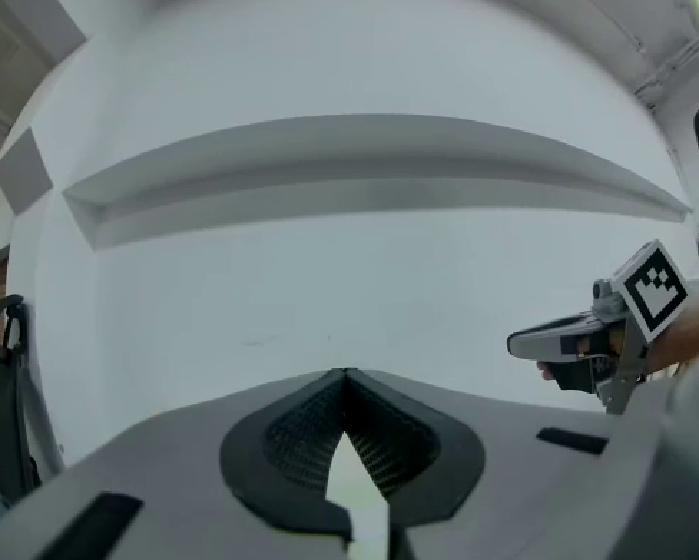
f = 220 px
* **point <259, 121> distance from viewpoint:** 0.34 metres
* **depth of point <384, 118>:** 0.37 metres
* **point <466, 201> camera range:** 0.53 metres
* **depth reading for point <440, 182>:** 0.53 metres
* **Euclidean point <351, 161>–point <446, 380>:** 0.60 metres
